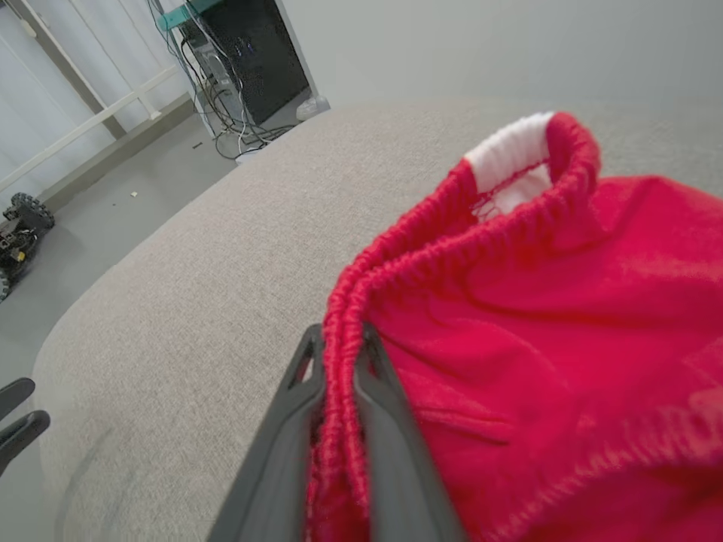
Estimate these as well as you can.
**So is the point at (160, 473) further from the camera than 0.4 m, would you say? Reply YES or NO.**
NO.

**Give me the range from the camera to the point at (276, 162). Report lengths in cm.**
It's roughly 40.6 cm from the lens.

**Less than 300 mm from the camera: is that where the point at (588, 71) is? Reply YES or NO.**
NO.

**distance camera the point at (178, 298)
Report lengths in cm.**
27.7 cm or so.

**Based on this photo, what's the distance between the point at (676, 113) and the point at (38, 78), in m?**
~1.993 m

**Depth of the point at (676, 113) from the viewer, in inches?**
It's roughly 9.9 in from the lens.

